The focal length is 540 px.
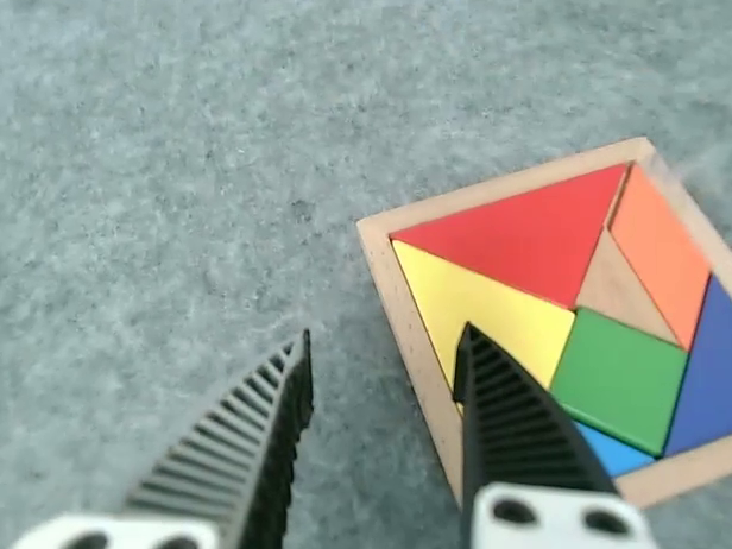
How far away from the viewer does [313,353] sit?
0.19 m

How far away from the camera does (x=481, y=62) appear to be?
0.822 feet

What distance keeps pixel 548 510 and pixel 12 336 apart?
20.1 cm

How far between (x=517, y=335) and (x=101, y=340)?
14.8 cm

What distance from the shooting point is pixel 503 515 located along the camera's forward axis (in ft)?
0.25

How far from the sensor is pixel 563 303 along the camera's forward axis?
18.3cm

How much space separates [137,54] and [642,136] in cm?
23.8

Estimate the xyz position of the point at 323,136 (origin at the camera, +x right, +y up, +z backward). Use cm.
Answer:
(-1.9, 6.1, -23.6)

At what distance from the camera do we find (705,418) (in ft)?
0.54

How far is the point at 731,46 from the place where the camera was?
246mm

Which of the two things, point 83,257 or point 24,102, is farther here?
point 24,102

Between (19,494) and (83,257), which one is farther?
(83,257)

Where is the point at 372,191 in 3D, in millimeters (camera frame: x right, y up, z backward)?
(3, 34, -221)

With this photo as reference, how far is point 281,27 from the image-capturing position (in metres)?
0.27

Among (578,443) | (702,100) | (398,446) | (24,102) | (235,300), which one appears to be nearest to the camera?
(578,443)

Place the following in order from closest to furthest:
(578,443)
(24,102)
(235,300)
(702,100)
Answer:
(578,443) → (235,300) → (702,100) → (24,102)

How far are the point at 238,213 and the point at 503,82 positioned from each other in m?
0.13

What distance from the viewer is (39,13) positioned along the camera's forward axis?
11.34 inches

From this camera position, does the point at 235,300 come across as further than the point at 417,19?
No

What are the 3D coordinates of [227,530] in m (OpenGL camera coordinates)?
(-0.019, -0.035, -0.074)

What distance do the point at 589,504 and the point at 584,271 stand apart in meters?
0.13

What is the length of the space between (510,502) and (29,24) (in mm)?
332

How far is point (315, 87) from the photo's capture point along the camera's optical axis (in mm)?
250
